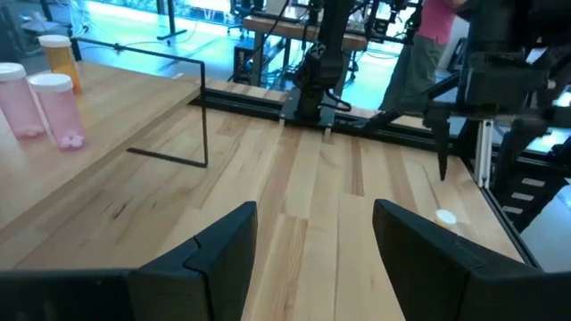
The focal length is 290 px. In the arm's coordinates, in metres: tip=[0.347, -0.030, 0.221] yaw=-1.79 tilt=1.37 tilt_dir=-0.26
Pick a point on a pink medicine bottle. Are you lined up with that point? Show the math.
Pink medicine bottle: pixel (52, 85)
Going straight down, the gripper lands: below the picture
Error right in the picture: about -0.193 m
Error up in the picture: about 0.138 m
Picture right, in the arm's axes = (cos(yaw), sin(yaw)) = (cos(-1.79), sin(-1.79)) = (-0.217, -0.976)
Picture up, in the arm's axes = (-sin(yaw), cos(yaw)) = (0.976, -0.217)
Move = error right * picture right + error up * picture up = -0.193 * (-0.217, -0.976) + 0.138 * (0.976, -0.217) = (0.177, 0.158) m
New position = tip + move = (0.347, -0.030) + (0.177, 0.158) = (0.524, 0.128) m
Distance to move = sqrt(0.177^2 + 0.158^2) = 0.237 m
Lined up (within 0.02 m)? 0.237 >= 0.02, so no
